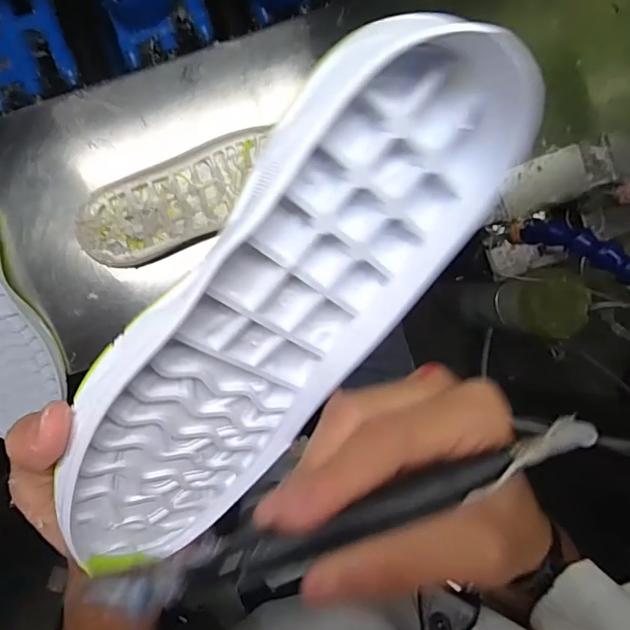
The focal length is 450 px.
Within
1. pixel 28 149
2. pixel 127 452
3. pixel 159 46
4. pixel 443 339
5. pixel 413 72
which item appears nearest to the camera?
pixel 413 72

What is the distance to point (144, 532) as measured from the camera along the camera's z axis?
206 millimetres

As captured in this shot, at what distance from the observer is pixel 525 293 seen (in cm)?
50.3

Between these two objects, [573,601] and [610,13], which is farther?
[610,13]

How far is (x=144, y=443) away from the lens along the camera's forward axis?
18.0 cm

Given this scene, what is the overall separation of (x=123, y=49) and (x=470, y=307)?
501mm

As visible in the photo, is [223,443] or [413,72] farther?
[223,443]

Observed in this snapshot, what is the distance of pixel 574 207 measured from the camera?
52.4 cm

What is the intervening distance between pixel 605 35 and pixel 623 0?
0.098 ft

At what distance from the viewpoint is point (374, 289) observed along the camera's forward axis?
18.2 cm

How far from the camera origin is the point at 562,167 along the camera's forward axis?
0.446 meters

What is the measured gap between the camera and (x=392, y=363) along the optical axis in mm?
588

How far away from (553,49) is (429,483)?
47.2cm

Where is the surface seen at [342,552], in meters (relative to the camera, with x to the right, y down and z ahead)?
(0.008, 0.077, 0.156)

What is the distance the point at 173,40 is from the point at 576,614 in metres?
0.553

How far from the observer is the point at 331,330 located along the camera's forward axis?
0.186m

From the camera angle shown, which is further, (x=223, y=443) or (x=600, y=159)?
(x=600, y=159)

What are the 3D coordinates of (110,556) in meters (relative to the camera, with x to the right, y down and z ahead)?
(-0.092, 0.107, 0.198)

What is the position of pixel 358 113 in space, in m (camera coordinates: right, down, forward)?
(0.013, -0.066, 0.147)

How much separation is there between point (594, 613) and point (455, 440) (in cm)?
20.7

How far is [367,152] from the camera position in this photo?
151 millimetres

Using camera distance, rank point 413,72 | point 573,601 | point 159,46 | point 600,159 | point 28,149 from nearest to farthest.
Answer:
1. point 413,72
2. point 573,601
3. point 28,149
4. point 159,46
5. point 600,159

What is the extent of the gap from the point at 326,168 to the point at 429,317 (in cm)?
97.0
